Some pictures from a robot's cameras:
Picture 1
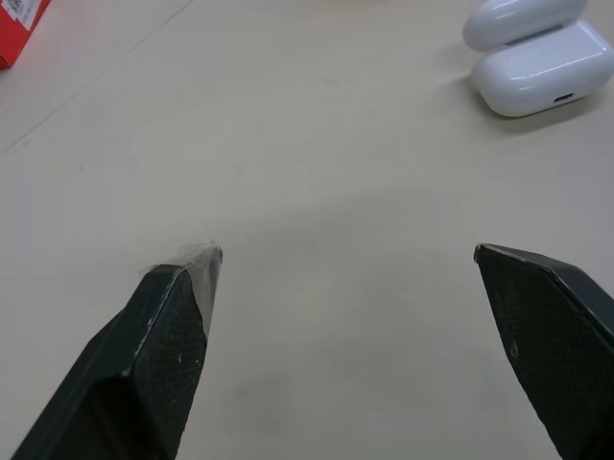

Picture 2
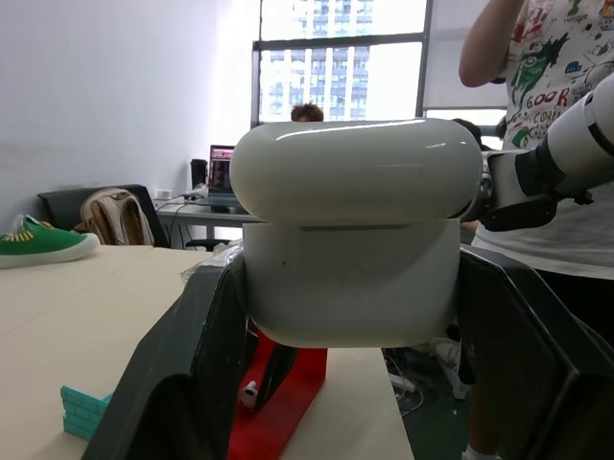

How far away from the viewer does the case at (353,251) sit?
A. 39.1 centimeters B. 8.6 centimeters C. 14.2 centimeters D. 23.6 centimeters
B
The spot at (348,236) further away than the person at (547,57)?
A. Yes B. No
B
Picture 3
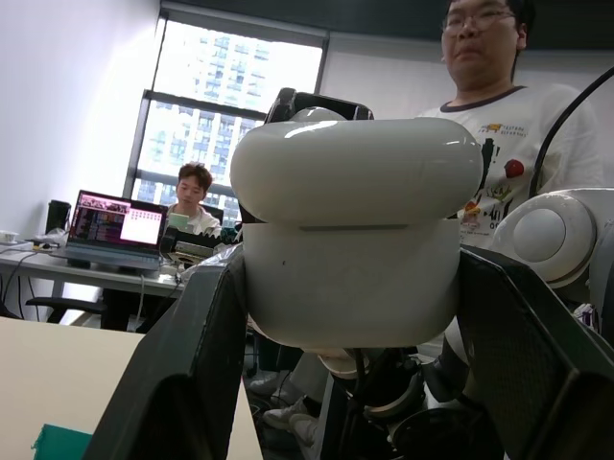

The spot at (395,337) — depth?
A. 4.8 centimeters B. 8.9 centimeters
B
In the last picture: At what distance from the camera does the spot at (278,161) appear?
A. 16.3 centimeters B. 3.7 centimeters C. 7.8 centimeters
C
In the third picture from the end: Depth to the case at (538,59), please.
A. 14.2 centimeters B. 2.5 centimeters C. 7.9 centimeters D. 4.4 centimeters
A
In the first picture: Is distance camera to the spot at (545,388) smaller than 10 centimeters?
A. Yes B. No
A
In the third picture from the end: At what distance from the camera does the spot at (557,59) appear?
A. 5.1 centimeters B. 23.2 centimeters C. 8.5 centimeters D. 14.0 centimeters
D
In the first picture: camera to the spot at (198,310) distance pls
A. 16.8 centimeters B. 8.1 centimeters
B
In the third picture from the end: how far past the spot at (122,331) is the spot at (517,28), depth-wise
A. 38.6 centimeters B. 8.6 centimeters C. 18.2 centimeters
B
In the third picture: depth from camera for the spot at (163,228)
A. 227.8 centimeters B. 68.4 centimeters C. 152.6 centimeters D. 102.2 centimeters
C
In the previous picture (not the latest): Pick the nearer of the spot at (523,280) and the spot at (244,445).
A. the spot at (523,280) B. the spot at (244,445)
A
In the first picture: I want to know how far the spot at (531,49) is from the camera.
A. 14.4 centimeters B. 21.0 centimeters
A
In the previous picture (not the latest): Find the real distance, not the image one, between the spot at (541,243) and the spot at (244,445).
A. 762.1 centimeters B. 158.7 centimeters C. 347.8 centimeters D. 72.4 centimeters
D
